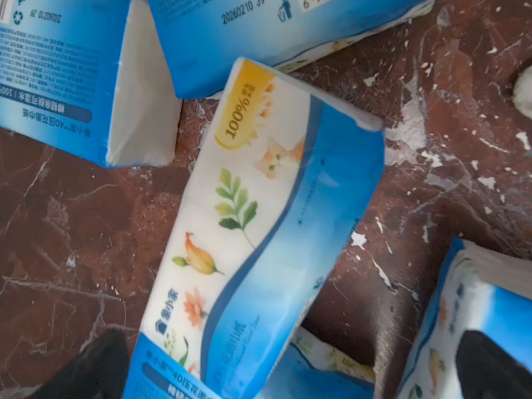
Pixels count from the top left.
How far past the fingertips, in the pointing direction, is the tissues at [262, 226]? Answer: 0.048 m.
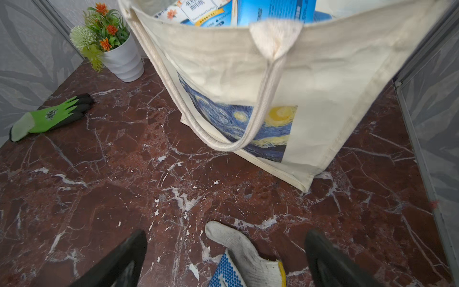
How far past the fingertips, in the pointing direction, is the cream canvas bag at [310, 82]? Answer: 0.104 m.
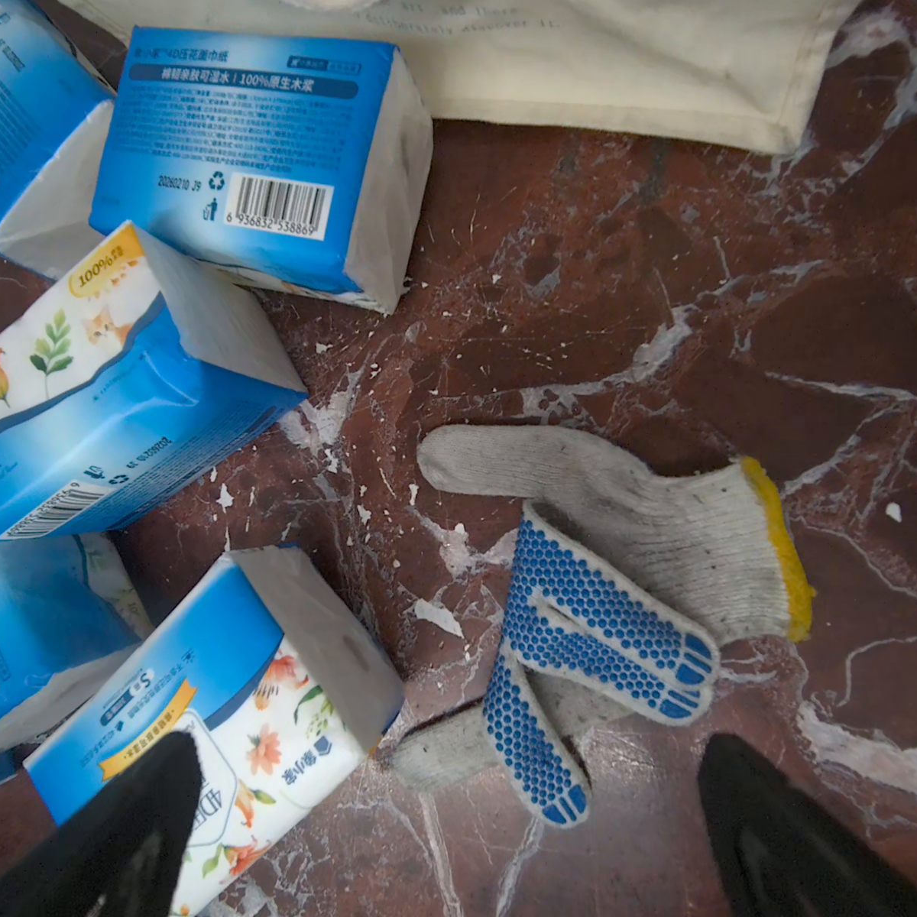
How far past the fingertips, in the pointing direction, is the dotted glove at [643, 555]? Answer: 0.124 m.
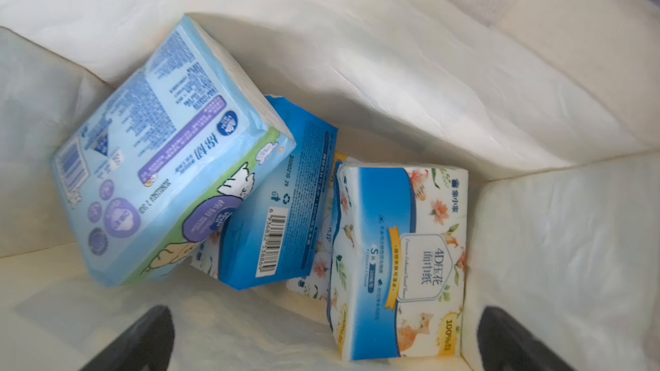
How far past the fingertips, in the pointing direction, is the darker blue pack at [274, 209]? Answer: 0.121 m.
